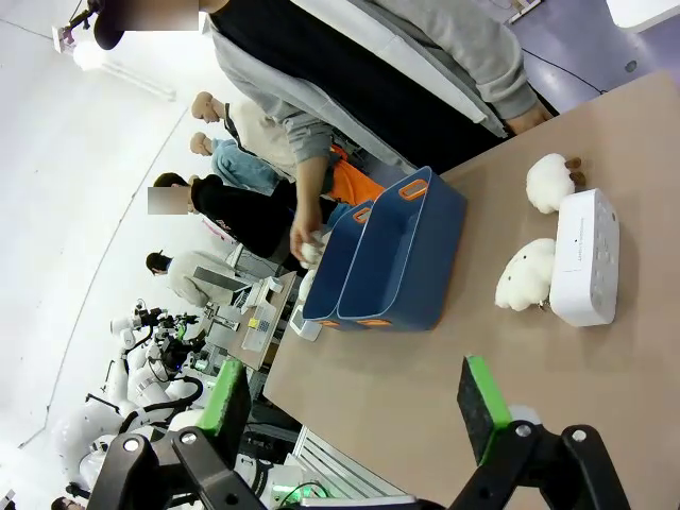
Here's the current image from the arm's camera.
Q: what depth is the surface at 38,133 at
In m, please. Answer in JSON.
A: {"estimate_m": 3.54}
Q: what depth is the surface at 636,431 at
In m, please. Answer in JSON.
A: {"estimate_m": 0.24}
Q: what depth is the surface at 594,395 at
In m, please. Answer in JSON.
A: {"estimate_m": 0.31}
